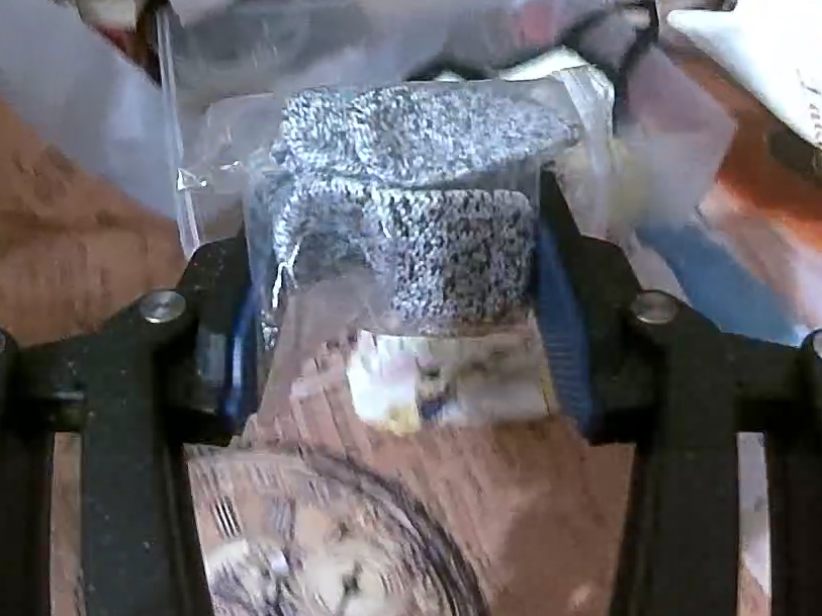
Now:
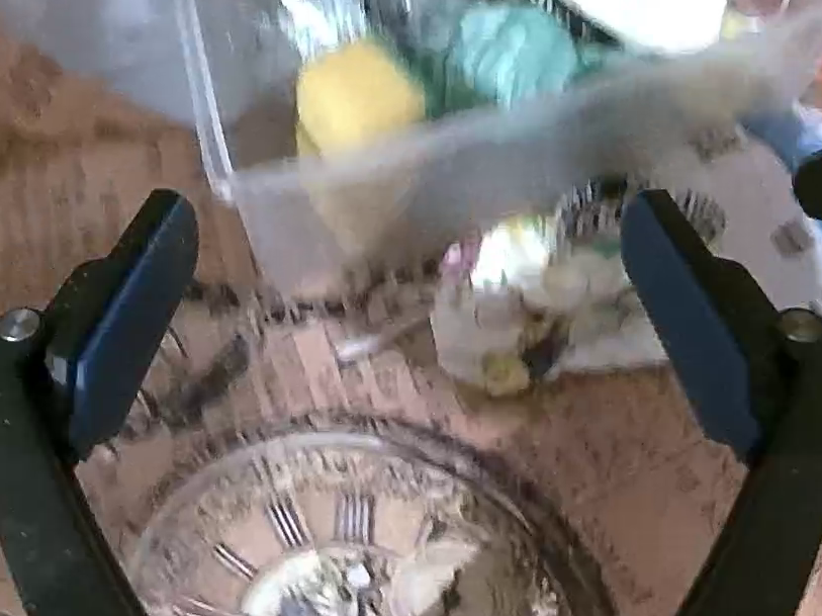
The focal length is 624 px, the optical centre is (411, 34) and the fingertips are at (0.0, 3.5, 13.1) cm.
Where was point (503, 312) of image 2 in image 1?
[402, 372]
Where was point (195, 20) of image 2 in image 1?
[179, 140]
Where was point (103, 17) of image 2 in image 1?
[107, 131]
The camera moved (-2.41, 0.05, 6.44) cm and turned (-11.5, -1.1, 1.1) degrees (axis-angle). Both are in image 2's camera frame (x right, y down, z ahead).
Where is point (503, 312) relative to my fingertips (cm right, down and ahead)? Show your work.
Same point in image 1: (402, 372)
Lens distortion: too large to triangulate
Estimated depth ≈ 17.0 cm
Right of the camera ≈ 2.7 cm
Down from the camera ≈ 8.2 cm
Offset = (right, down, depth) − fingertips = (2.7, 8.2, 17.0) − (0.0, 3.5, 13.1) = (2.7, 4.7, 3.9) cm
Would the fingertips close on that exact spot? no
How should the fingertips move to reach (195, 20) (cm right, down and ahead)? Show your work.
Same point in image 1: (179, 140)
Lens distortion: small
Corrected for the turn = (179, 140) rotated by (11.5, 1.1, -1.1) degrees = (197, 18)
Disparity in x = 197 − 195 = 2 px, too small to triangulate
Estimated depth ≈ 17.3 cm
Right of the camera ≈ -6.3 cm
Down from the camera ≈ -0.4 cm
Offset = (right, down, depth) − fingertips = (-6.3, -0.4, 17.3) − (0.0, 3.5, 13.1) = (-6.3, -3.9, 4.2) cm
Would the fingertips close on that exact spot? no
